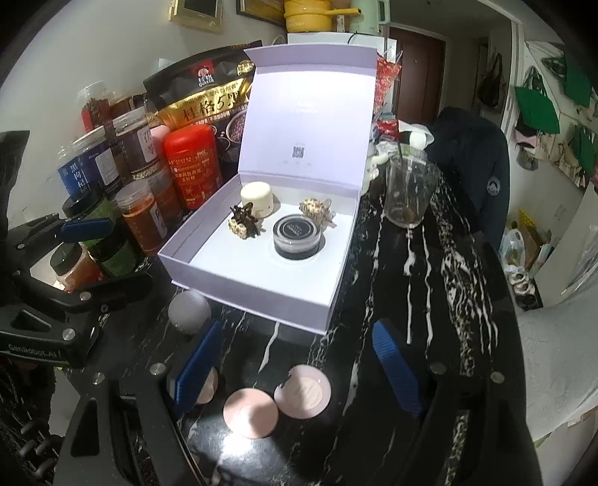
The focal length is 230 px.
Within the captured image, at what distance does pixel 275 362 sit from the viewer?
225 mm

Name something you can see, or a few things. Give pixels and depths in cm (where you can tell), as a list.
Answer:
- black-lidded jar (295,236): 30.6 cm
- glass cup (409,191)
- grey round compact (188,310): 22.6 cm
- open lavender gift box (261,298): 23.5 cm
- red canister (193,163): 34.5 cm
- gold oat bag (209,101): 34.9 cm

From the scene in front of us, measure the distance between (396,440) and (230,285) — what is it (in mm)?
241

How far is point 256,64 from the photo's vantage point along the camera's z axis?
1.025 ft

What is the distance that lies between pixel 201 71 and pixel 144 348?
476 millimetres

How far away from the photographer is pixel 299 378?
0.20 meters

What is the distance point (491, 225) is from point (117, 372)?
86.8 centimetres

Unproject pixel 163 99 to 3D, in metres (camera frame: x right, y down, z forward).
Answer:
(-0.268, -0.321, 0.319)

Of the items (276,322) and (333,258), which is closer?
(276,322)

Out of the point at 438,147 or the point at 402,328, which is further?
the point at 438,147

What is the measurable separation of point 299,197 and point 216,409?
0.34 meters

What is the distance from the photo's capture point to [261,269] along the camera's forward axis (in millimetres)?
310

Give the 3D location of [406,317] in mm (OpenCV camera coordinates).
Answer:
(135, 73, 255)

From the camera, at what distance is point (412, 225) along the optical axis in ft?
1.19

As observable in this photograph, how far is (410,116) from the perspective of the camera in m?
3.02

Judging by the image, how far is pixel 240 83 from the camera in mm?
335

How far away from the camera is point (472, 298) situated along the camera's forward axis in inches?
10.38

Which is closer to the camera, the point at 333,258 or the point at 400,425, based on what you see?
the point at 400,425
